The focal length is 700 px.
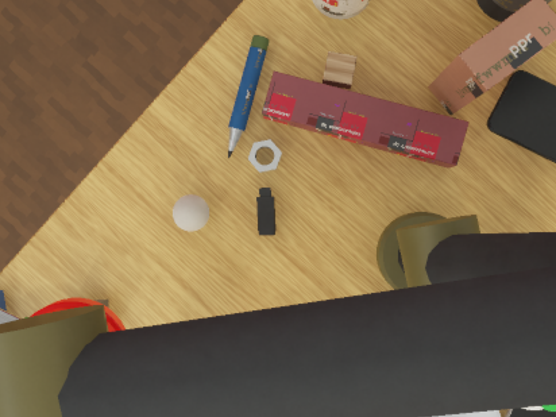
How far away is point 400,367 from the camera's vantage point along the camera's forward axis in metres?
0.276

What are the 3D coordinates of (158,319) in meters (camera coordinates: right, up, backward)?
(-0.133, -0.123, -0.770)

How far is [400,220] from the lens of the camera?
72.6 centimetres

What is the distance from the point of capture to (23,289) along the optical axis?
777mm

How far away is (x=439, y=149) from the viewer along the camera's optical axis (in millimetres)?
713

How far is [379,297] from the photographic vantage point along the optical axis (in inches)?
11.65

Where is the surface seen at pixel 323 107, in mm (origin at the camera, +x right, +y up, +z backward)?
(46, 104, -719)

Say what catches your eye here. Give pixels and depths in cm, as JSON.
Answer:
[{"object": "box", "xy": [365, 120], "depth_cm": 71.7}, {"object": "cube", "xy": [339, 70], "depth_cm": 73.1}, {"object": "plug", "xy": [266, 212], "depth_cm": 74.8}]

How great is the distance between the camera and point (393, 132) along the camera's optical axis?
0.715 m

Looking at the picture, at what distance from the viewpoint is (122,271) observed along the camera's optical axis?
30.40 inches

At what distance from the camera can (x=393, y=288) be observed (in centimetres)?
72.8
